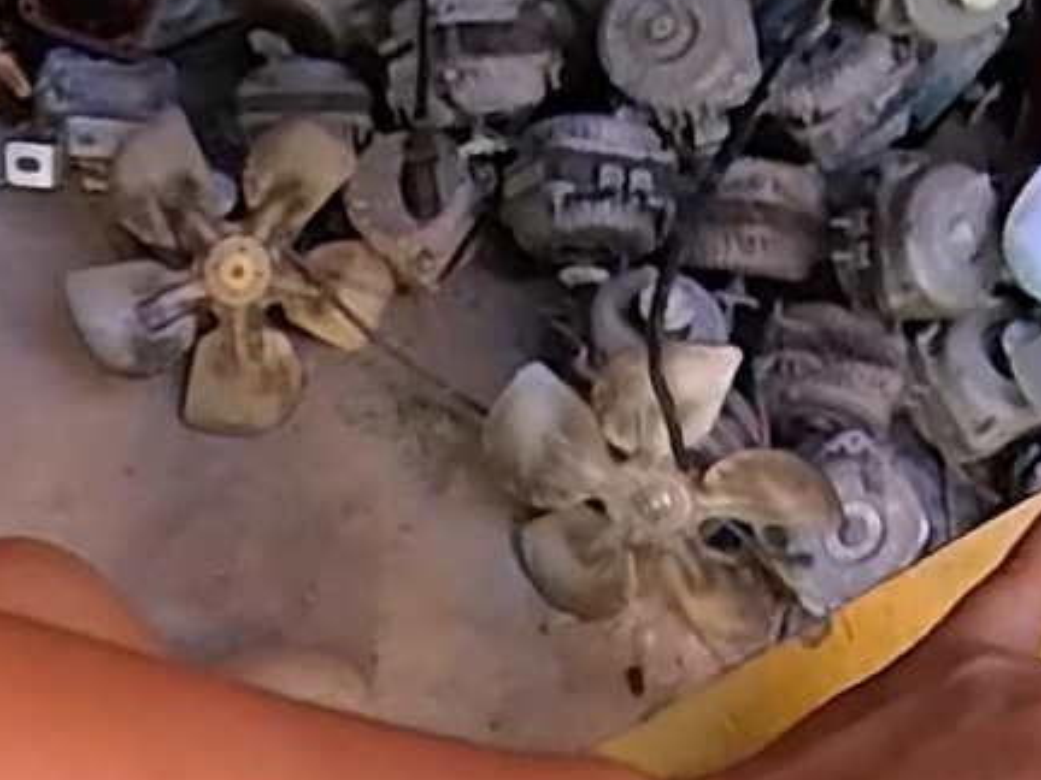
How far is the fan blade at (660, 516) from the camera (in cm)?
79.8
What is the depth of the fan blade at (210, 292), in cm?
87.1
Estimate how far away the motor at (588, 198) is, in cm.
85.8
